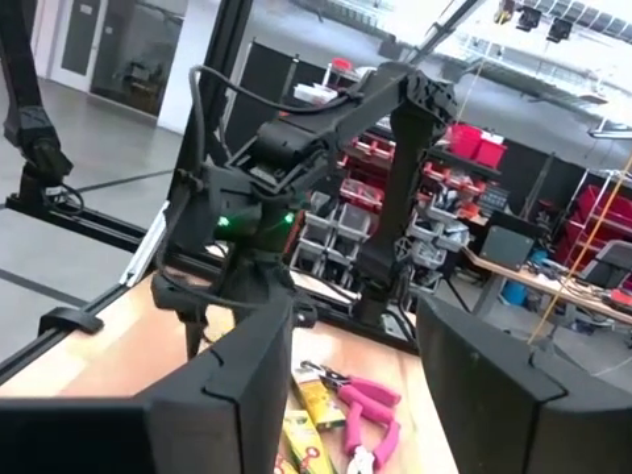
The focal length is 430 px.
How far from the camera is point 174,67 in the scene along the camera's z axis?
192.48 inches

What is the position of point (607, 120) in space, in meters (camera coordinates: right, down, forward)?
(3.120, -1.246, 4.571)

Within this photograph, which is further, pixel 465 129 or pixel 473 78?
pixel 473 78

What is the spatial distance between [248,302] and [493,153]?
2.073 meters

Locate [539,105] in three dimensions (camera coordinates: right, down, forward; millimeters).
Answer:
(2424, -1423, 4648)

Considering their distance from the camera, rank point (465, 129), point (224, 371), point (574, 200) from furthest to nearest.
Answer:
point (574, 200), point (465, 129), point (224, 371)

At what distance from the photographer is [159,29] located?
479.3 cm

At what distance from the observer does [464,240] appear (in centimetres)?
223.8

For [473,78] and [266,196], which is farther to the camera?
[473,78]

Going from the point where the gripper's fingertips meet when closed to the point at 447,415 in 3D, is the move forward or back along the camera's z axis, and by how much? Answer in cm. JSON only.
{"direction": "back", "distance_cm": 2.2}

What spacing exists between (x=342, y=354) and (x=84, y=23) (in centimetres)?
554.8

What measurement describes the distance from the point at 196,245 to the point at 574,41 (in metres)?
4.927

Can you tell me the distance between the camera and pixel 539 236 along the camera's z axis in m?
2.199

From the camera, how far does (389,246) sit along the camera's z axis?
0.679 meters

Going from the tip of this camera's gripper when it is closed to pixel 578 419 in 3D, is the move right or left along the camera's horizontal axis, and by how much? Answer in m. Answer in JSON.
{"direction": "right", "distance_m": 0.022}

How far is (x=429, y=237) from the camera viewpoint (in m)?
2.246

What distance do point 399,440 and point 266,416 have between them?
0.477m

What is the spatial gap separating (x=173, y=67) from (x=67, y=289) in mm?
3630

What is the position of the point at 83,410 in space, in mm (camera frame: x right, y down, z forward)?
(-19, 14, 34)

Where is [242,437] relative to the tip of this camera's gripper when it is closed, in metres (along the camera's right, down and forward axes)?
(-0.020, 0.009, -0.049)

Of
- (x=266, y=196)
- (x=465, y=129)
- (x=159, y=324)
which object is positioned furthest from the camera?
(x=465, y=129)

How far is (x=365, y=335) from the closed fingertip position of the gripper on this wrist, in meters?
0.622

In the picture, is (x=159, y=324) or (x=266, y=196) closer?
(x=266, y=196)

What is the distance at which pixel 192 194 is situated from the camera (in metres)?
0.365

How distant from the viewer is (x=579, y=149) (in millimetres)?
4669

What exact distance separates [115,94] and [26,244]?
3.333 meters

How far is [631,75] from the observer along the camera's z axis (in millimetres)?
4165
